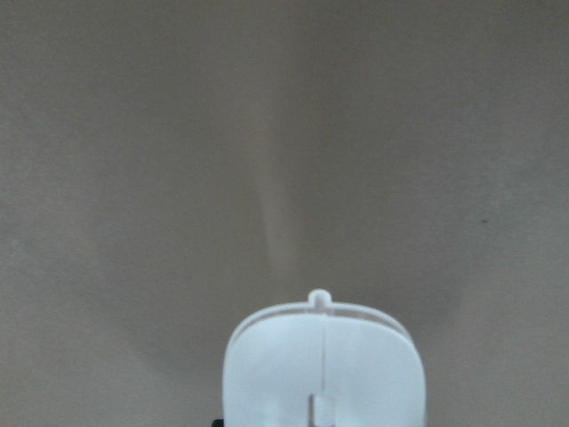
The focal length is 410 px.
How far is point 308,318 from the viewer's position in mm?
134

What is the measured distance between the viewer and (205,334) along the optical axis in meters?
0.181

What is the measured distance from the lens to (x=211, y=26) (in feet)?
0.389

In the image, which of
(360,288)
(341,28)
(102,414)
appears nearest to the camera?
(341,28)

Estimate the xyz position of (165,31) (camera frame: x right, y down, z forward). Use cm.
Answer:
(-3.4, -5.3, 11.8)

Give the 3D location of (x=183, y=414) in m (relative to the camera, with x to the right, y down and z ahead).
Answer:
(-0.051, 0.100, 0.207)

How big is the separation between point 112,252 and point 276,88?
0.086 meters

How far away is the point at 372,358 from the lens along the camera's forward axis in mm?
137

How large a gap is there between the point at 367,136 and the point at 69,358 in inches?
6.21

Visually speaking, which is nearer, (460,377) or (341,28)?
(341,28)

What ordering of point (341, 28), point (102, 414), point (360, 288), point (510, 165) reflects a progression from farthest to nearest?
point (102, 414), point (360, 288), point (510, 165), point (341, 28)

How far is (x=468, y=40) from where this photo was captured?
5.05 inches

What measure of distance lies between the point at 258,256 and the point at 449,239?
7.6 cm

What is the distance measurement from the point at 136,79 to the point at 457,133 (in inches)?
4.22

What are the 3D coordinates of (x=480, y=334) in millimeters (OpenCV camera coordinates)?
(90, 55, 190)

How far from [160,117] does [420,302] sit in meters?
0.129

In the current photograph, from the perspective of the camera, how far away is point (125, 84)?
125 millimetres

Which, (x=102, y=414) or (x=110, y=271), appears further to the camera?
(x=102, y=414)

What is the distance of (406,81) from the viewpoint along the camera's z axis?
133 mm

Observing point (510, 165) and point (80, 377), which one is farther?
point (80, 377)

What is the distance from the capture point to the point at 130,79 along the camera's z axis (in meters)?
0.124

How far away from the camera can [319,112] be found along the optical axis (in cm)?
13.6

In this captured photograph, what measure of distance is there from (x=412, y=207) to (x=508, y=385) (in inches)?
4.78
